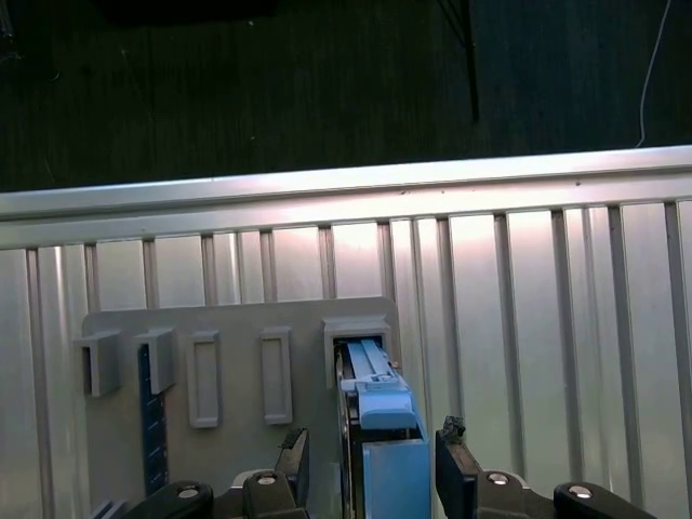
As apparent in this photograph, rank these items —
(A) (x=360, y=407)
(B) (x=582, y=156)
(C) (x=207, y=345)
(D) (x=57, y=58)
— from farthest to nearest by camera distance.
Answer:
1. (D) (x=57, y=58)
2. (B) (x=582, y=156)
3. (C) (x=207, y=345)
4. (A) (x=360, y=407)

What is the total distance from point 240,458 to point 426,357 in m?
0.14

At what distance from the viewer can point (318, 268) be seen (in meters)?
0.28

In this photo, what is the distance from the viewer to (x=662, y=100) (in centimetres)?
113.6

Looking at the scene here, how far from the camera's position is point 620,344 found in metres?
0.29

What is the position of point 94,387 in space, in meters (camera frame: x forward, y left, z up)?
(0.252, 0.150, -0.073)

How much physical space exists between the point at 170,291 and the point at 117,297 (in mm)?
36

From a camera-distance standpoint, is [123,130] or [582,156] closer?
[582,156]

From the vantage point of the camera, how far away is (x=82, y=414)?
28.2cm

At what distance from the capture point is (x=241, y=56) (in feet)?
3.65

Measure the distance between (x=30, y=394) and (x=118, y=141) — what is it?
1.00 metres

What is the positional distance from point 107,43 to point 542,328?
4.171 ft

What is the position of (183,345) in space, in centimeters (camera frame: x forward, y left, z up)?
(27.1, 10.4, -5.1)

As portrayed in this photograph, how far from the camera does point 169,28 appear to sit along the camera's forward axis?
3.629ft

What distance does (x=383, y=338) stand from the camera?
0.828 ft

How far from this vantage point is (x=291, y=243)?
0.28m

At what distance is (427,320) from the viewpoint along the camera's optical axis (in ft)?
0.94

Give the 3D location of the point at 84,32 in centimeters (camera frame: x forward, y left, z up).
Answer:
(110.1, 68.1, 60.3)

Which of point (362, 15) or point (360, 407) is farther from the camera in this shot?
point (362, 15)

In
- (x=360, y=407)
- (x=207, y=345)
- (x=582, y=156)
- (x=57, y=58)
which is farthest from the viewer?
(x=57, y=58)

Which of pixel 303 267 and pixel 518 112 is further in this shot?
pixel 518 112

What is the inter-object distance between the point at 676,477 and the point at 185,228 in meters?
0.37

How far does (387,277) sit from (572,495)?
0.637ft
